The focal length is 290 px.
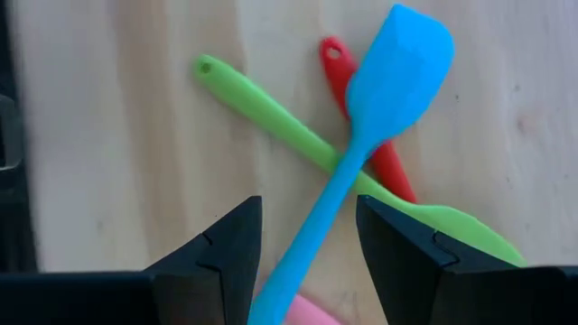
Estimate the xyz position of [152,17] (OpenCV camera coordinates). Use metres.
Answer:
(-0.080, -0.086, 0.173)

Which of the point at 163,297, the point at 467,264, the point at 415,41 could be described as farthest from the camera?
the point at 415,41

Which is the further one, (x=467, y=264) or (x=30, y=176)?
(x=30, y=176)

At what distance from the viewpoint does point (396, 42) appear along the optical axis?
0.463ft

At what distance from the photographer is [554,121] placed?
0.499 ft

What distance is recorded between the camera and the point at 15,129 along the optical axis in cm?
17.3

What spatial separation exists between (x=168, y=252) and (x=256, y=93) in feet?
0.341

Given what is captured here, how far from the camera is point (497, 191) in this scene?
0.507 ft

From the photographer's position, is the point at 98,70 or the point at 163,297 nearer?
the point at 163,297

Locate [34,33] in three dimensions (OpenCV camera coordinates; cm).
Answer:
(-15.6, -7.9, 18.0)

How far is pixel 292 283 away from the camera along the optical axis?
0.473 ft

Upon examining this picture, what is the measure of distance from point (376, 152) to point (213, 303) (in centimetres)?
12.1

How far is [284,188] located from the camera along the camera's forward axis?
0.165 metres

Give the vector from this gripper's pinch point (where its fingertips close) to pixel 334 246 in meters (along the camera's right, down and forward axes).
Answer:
(0.015, 0.027, 0.053)

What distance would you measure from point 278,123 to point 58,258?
0.157 meters

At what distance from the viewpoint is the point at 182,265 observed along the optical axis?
5.9 centimetres

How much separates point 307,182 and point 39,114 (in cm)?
16.9

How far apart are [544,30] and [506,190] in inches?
3.39

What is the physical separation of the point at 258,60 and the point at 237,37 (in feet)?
0.062

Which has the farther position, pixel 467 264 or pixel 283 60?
pixel 283 60

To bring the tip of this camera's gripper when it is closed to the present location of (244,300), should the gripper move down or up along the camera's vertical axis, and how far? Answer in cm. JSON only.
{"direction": "down", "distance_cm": 1.9}

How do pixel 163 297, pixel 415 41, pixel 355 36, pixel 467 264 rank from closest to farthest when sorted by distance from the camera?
pixel 163 297 < pixel 467 264 < pixel 415 41 < pixel 355 36

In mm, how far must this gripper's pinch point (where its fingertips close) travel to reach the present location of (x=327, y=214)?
37

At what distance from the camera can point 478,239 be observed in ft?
0.469

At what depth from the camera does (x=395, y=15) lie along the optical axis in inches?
5.65

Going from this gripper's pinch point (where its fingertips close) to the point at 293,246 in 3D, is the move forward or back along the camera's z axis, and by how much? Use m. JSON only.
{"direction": "forward", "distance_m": 0.038}

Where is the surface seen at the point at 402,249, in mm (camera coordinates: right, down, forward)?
(29, 22, 76)
